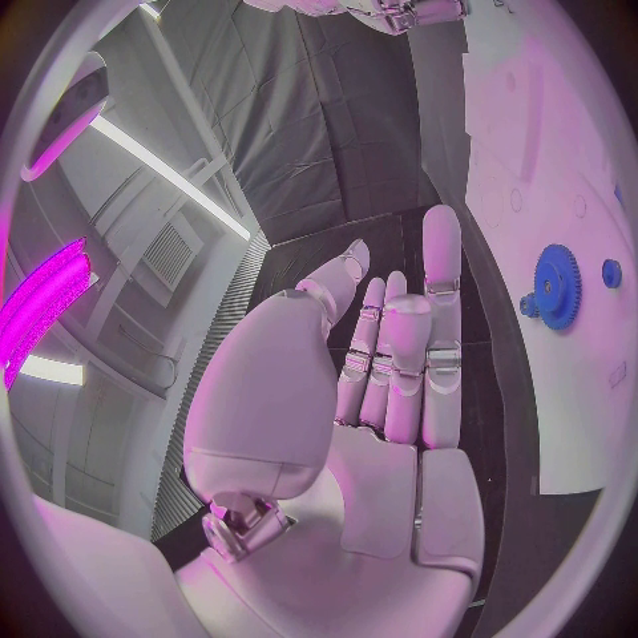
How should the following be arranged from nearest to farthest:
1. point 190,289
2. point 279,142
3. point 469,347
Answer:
1. point 469,347
2. point 279,142
3. point 190,289

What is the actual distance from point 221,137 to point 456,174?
139.1cm

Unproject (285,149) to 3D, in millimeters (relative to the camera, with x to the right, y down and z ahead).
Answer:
(-233, -870, 954)

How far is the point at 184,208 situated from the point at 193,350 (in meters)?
1.39

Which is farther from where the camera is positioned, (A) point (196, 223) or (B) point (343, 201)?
(A) point (196, 223)

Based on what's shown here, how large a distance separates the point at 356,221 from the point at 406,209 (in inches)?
14.59

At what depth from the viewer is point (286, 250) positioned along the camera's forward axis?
4.813 feet

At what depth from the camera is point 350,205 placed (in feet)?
3.91

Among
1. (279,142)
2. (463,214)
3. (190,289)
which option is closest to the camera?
(463,214)

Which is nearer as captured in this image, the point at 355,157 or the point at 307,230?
the point at 355,157

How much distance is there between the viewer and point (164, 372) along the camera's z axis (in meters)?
1.38

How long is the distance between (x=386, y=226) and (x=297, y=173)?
26.31 inches

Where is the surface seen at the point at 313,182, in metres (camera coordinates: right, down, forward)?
(-0.058, -0.747, 1.105)

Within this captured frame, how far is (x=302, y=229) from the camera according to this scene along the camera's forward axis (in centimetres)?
139.5

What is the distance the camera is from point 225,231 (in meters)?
2.16

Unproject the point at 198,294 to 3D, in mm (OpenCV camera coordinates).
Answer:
(-1399, -229, 1785)

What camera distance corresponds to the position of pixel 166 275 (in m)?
1.59

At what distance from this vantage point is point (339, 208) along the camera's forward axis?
121.8 centimetres

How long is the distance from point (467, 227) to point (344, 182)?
1.03 metres

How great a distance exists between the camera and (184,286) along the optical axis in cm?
176.4

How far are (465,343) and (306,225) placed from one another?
124.4cm

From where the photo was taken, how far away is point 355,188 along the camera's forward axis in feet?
3.59

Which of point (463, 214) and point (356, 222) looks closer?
point (463, 214)
